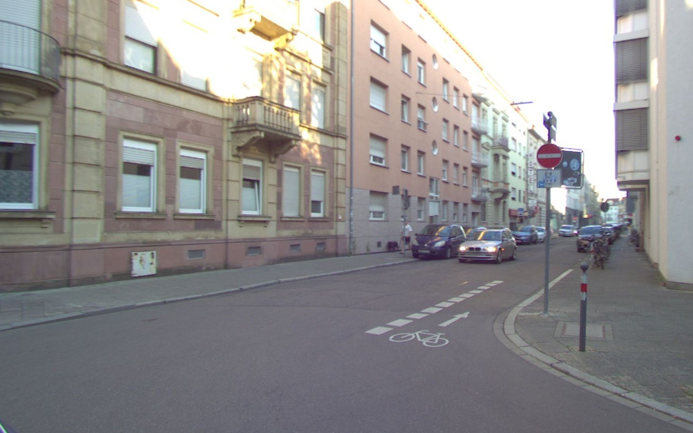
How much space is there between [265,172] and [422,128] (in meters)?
14.9

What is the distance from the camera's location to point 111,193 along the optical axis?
11861 millimetres

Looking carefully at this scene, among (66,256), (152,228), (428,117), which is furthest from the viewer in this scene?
(428,117)

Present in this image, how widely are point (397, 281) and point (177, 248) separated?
612 cm

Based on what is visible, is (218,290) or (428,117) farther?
(428,117)

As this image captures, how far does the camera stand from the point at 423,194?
27904 mm

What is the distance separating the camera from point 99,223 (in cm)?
1145

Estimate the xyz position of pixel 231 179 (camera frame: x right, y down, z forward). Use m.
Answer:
(-3.54, -1.11, 14.88)

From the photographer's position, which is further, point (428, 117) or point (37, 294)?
point (428, 117)

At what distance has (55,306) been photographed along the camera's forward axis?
29.5 ft

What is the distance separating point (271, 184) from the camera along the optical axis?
16.5 metres

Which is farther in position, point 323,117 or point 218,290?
point 323,117

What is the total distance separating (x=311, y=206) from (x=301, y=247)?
1.80 m

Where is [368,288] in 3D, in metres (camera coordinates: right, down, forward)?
(0.56, 1.70, 11.44)

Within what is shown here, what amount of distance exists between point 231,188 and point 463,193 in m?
23.3

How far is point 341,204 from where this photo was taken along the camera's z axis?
66.4 feet

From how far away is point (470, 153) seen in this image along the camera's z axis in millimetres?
36020

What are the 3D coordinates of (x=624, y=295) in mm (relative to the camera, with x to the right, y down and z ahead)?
(5889, 1627, 9496)

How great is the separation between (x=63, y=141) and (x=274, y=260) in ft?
24.5

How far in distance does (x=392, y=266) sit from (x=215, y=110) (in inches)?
349

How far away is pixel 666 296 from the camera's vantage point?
9.22 meters

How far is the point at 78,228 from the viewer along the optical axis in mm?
11001

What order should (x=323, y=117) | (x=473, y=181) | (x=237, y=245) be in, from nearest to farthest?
1. (x=237, y=245)
2. (x=323, y=117)
3. (x=473, y=181)
